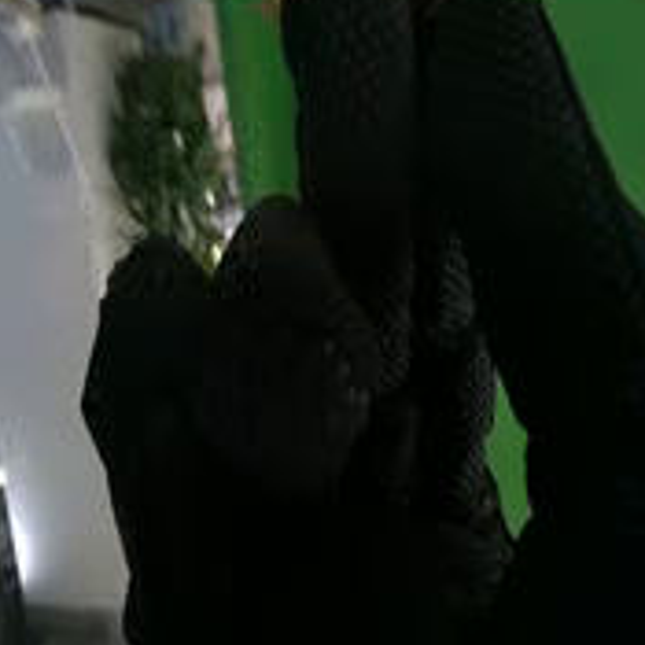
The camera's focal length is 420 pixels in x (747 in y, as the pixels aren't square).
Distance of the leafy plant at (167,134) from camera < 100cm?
No.

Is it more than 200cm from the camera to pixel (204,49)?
Yes.

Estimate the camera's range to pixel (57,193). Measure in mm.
Around 2899mm.

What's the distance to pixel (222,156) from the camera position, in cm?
Around 322.4cm.

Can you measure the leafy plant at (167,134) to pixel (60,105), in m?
Around 0.661m.

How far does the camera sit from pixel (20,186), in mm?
Around 2938mm.

